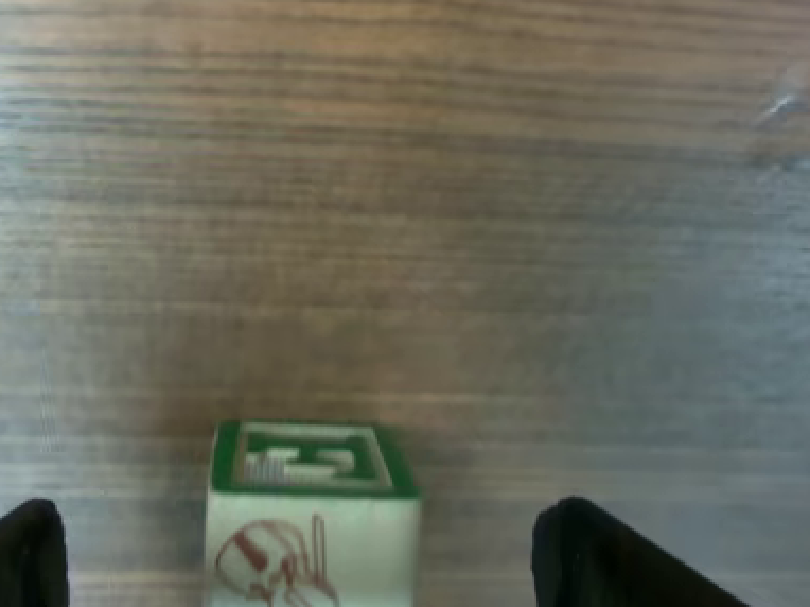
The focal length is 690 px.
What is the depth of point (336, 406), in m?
0.120
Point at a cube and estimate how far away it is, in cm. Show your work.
Position in the image: (314, 495)
Edges: (206, 546), (415, 550)
Size in pixels = √((415 − 206)² + (550 − 546)²) = 209 px
Physical size ≈ 2.8 cm
Distance = focal length × physical size ÷ size in pixels = 690 × 2.8 ÷ 209 = 9.2 cm
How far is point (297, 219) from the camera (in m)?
0.115
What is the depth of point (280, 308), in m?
0.117
